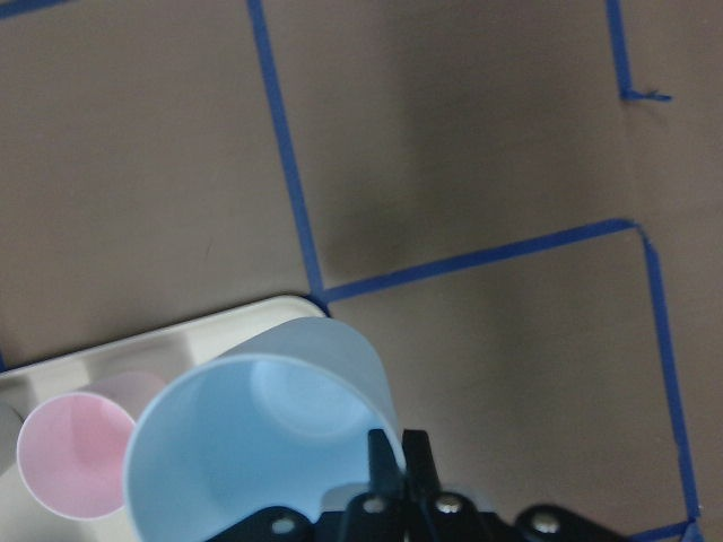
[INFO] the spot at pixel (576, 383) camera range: 15 inches
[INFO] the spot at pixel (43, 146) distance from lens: 14 inches
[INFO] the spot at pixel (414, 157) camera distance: 15 inches
